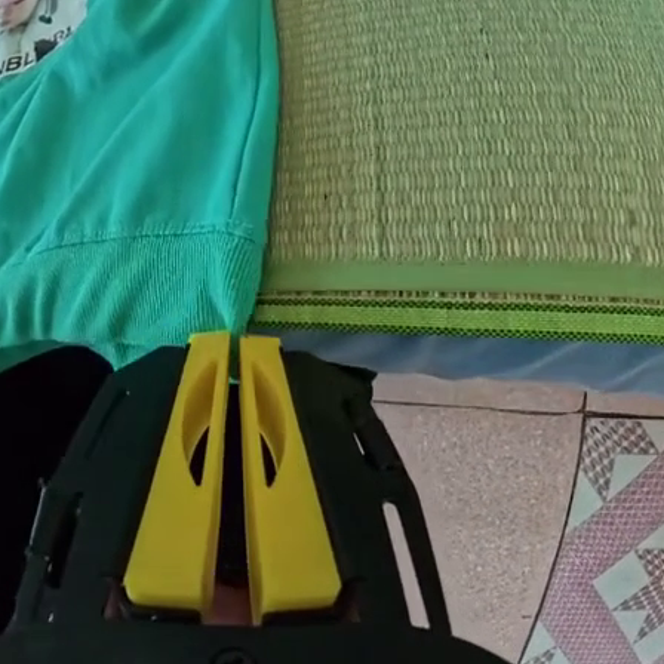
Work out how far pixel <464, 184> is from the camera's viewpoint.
About 7.8 in
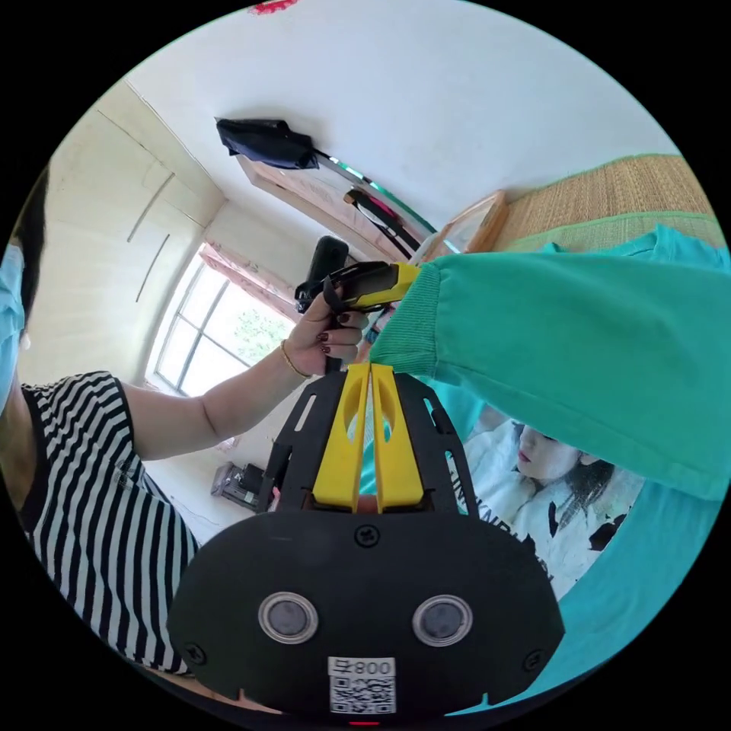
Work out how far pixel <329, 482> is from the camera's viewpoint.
About 2.5 in
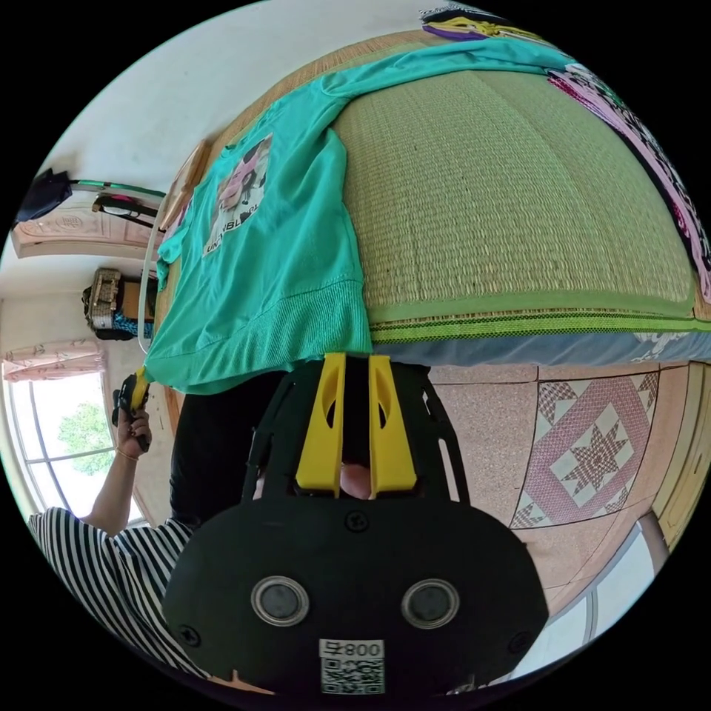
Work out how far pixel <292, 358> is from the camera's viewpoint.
About 8.9 in
